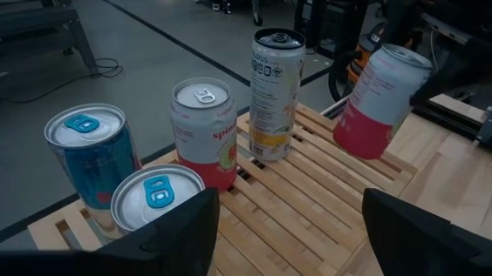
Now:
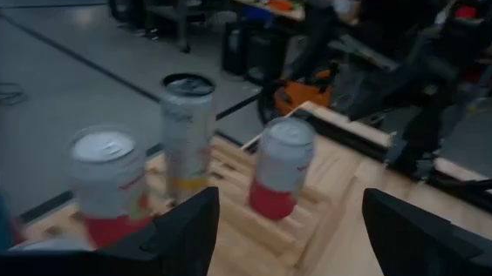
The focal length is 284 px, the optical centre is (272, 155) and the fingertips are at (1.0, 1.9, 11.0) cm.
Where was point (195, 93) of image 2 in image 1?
[285, 47]
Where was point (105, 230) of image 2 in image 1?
[202, 173]
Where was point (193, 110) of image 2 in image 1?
[282, 63]
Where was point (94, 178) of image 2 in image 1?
[193, 125]
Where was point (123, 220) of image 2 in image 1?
[216, 167]
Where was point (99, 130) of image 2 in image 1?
[197, 82]
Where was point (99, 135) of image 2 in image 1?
[197, 86]
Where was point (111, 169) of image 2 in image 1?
[207, 117]
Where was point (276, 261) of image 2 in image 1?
[357, 221]
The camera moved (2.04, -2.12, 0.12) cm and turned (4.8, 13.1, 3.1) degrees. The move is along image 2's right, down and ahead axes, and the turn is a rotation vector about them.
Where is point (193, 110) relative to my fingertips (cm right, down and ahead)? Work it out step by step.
Same point in image 1: (282, 63)
Lens distortion: small
With the camera's turn undone = (282, 63) rotated by (-4.8, -13.1, -3.1) degrees = (213, 89)
Shift in y = 89 - 110 = -21 px
Pixels from centre = 89 - 155 = -66 px
Depth = (focal length * move down - pixels from centre * move ahead) / shift = (284 * (-2.12) - (-66) * 0.12) / (-21) = (-602.08 - (-7.92)) / (-21) = -594.16 / (-21) = 28.3 cm
Right of the camera = (x - centre x) * depth / focal length = (193 - 272) * 28.3 / 284 = -7.9 cm
Down from the camera = (y - centre y) * depth / focal length = (110 - 155) * 28.3 / 284 = -4.5 cm
From the fingertips = (right, down, depth) - fingertips = (-7.9, -4.5, 28.3) - (1.0, 1.9, 11.0) = (-8.9, -6.4, 17.3) cm
Is that point where the fingertips would close? no
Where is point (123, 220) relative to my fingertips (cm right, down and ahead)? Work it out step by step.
Same point in image 1: (216, 167)
Lens distortion: small
With the camera's turn undone = (216, 167) rotated by (-4.8, -13.1, -3.1) degrees = (145, 198)
Shift in x = 145 - 123 = 22 px
Pixels from centre = 145 - 272 = -127 px
Depth = (focal length * move right - pixels from centre * move ahead) / shift = (284 * 2.04 - (-127) * 0.12) / 22 = (579.36 - (-15.24)) / 22 = 594.6 / 22 = 27.0 cm
Right of the camera: about -14.3 cm
Down from the camera: about 6.3 cm
From the fingertips = (right, down, depth) - fingertips = (-14.3, 6.3, 27.0) - (1.0, 1.9, 11.0) = (-15.3, 4.4, 16.0) cm
Is that point where the fingertips would close? no
